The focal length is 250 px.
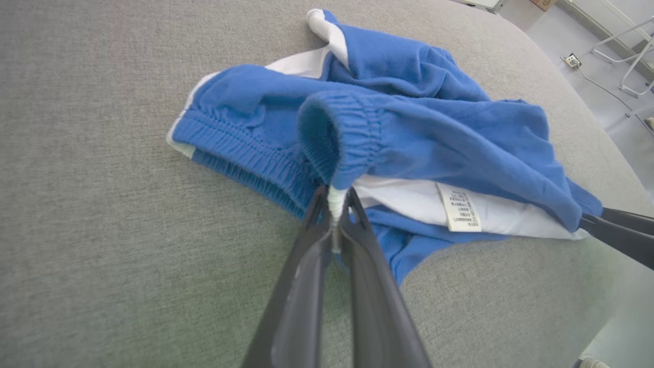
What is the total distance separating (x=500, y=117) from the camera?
0.19 meters

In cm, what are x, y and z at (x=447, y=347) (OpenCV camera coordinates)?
(7.3, 10.3, 14.4)

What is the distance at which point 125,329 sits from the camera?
0.10 m

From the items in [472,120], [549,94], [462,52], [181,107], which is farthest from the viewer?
[549,94]

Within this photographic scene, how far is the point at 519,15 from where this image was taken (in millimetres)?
1575

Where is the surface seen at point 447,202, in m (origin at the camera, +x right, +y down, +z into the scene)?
(0.075, 0.017, 0.151)

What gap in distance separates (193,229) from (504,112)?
22.7 cm

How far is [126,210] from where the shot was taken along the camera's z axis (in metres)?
0.11

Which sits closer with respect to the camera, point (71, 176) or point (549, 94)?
point (71, 176)

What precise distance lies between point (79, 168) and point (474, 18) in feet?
1.68

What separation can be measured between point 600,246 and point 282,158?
0.33 meters

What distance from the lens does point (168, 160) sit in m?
0.13

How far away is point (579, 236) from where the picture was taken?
0.22 meters

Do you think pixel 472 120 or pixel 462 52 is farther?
pixel 462 52

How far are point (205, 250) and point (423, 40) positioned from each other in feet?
0.98

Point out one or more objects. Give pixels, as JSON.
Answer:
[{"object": "waistband", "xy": [353, 127]}]

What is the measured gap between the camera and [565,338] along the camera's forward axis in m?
0.18

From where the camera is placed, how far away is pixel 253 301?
117 mm
